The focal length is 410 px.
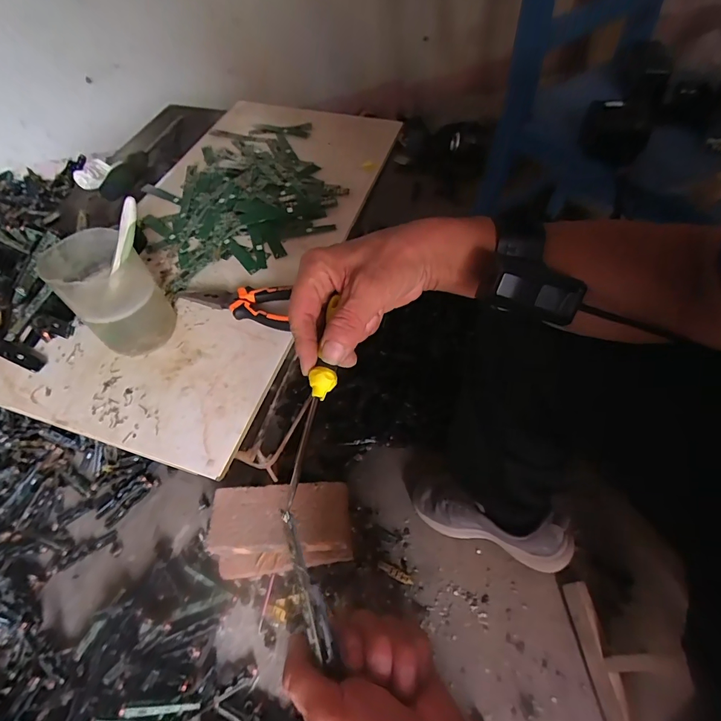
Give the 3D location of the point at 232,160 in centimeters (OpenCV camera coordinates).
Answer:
(-17.8, -27.8, 57.3)

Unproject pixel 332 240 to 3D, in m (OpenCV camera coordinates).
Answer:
(-0.035, -0.149, 0.510)

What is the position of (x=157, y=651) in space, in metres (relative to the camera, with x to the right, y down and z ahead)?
(-0.303, 0.434, 0.614)

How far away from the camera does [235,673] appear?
0.615m

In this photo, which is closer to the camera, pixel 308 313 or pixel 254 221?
pixel 308 313

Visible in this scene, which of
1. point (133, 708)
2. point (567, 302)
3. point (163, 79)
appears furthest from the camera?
point (163, 79)

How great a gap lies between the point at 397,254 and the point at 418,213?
32.86 inches

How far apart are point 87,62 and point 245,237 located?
894 mm

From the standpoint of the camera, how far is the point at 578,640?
61.8 cm

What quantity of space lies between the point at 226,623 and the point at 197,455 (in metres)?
0.458

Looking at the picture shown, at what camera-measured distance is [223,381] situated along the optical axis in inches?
15.67

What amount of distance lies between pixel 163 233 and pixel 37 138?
0.926 meters

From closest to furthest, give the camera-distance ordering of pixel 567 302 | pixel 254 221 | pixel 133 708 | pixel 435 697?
1. pixel 435 697
2. pixel 567 302
3. pixel 254 221
4. pixel 133 708

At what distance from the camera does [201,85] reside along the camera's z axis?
3.526 ft

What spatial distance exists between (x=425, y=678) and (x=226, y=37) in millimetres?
1317

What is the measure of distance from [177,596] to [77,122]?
45.68 inches

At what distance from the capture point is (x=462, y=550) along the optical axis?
702 mm

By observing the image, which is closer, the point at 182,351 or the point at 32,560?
the point at 182,351

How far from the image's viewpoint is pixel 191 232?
0.505 m

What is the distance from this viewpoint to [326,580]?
0.676m

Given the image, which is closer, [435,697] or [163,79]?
[435,697]

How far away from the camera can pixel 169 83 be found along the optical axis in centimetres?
106.0

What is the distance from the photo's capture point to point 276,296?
0.437m
